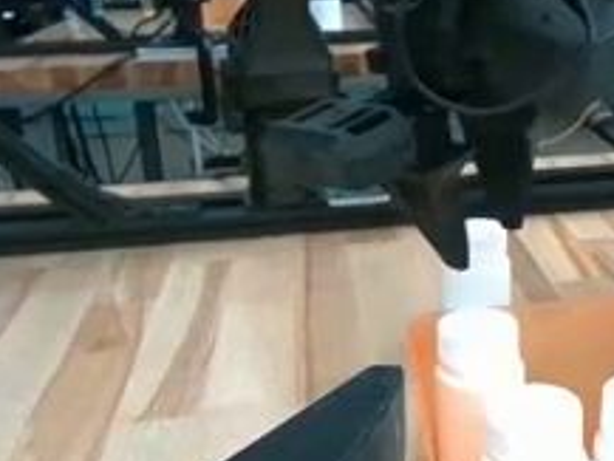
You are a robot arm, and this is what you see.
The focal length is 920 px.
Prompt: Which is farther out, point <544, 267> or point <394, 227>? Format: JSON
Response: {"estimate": "point <394, 227>"}

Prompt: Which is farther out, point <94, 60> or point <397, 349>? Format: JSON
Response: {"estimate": "point <94, 60>"}

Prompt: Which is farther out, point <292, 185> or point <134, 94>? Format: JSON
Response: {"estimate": "point <134, 94>"}

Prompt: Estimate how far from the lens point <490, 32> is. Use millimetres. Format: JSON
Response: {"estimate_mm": 358}

